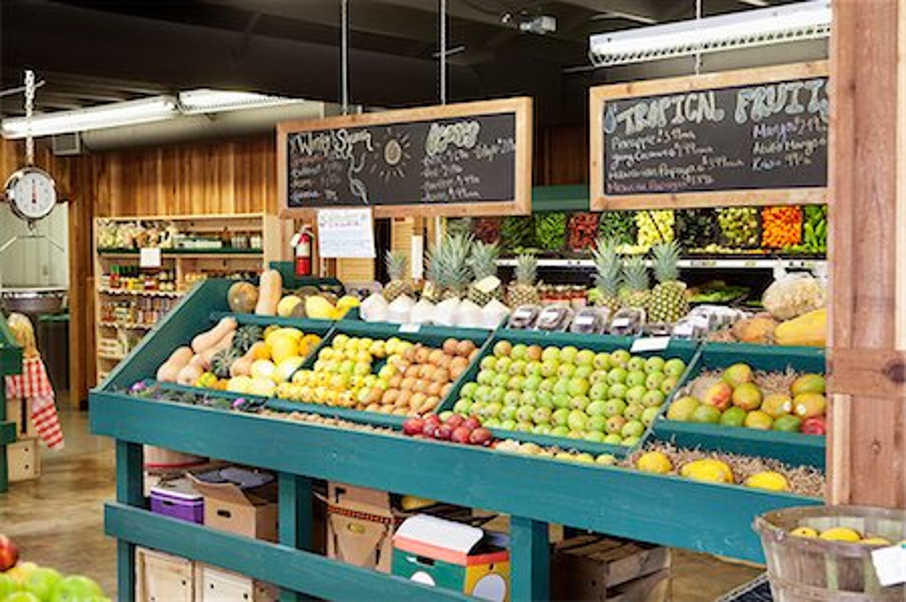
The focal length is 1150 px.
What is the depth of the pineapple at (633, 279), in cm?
488.7
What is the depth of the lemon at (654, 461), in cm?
376.2
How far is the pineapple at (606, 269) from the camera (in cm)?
487.5
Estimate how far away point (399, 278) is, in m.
5.617
